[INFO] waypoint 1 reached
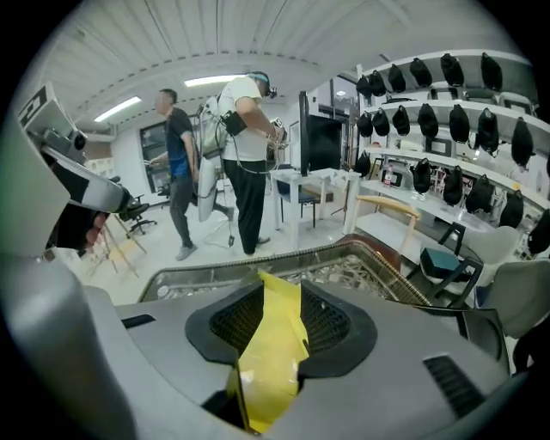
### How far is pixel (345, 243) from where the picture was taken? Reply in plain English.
The z-distance from the camera to pixel (345, 243) is 352 mm.

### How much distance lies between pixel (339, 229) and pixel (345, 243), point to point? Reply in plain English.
The real-world distance between pixel (339, 229) and pixel (345, 243) is approximately 1387 mm.

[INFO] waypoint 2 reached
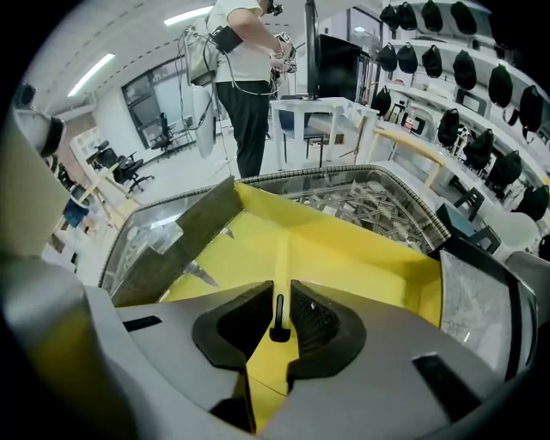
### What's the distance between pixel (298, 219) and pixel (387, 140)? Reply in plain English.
The distance from pixel (298, 219) to pixel (387, 140) is 2016 mm.

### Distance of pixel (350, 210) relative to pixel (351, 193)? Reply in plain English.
Taking depth into account, pixel (351, 193) and pixel (350, 210) are 39 mm apart.

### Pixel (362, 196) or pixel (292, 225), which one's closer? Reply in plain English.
Between pixel (292, 225) and pixel (362, 196), the one closer to the camera is pixel (292, 225).

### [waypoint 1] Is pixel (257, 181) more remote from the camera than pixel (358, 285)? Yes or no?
Yes.

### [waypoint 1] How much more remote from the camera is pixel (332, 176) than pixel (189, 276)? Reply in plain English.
Pixel (332, 176) is farther from the camera than pixel (189, 276) by 747 mm.

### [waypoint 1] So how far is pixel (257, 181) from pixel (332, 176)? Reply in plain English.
The direct distance between pixel (257, 181) and pixel (332, 176) works out to 625 mm.

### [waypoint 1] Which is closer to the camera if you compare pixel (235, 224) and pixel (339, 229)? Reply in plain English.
Of the two, pixel (235, 224) and pixel (339, 229), the one nearest the camera is pixel (339, 229).

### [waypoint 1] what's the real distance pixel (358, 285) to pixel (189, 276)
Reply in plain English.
The distance of pixel (358, 285) from pixel (189, 276) is about 406 mm.

